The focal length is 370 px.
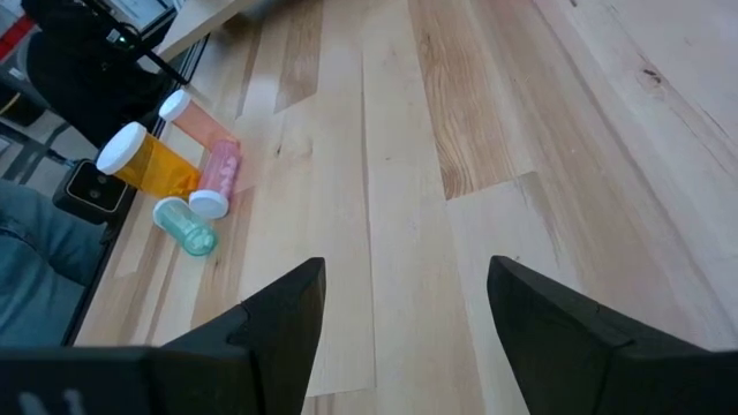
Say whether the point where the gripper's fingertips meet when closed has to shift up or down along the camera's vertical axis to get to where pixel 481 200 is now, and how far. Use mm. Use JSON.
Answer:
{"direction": "up", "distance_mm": 23}

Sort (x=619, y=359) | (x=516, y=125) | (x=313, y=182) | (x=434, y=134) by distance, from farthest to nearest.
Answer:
(x=313, y=182), (x=434, y=134), (x=516, y=125), (x=619, y=359)

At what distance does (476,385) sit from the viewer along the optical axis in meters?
0.138

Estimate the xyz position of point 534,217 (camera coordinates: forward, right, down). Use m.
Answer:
(0.160, 0.070, 0.003)

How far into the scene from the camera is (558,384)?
70mm

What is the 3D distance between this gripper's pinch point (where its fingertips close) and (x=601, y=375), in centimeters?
5.7

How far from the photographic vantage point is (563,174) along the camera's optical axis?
0.163m

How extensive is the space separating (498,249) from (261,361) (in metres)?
0.124

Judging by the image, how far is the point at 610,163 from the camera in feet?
0.509

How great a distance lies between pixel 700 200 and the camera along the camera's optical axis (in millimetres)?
132

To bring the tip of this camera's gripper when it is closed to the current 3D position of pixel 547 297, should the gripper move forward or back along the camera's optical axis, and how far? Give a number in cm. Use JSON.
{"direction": "back", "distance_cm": 3.5}

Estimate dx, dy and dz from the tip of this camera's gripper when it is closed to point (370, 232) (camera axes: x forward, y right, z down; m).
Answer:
(0.093, -0.011, -0.006)

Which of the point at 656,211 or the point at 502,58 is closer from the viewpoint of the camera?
the point at 656,211

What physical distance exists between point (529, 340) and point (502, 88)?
6.47 inches

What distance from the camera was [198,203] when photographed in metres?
0.265

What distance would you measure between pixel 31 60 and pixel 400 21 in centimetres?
151.7

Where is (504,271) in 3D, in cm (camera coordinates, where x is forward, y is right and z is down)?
(9.2, 3.3, 1.5)

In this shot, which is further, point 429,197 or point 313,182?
point 313,182

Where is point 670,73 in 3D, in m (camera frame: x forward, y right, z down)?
(0.162, 0.132, -0.061)

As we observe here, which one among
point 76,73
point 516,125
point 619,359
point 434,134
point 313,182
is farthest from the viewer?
point 76,73

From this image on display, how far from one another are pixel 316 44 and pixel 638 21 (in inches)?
10.23

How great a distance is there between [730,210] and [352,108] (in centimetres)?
21.2

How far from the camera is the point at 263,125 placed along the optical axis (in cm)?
32.3

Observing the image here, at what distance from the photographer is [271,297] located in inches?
3.04

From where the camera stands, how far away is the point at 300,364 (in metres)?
0.081

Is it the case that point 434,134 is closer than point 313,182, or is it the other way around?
point 434,134

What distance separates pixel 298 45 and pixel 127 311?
11.22 inches
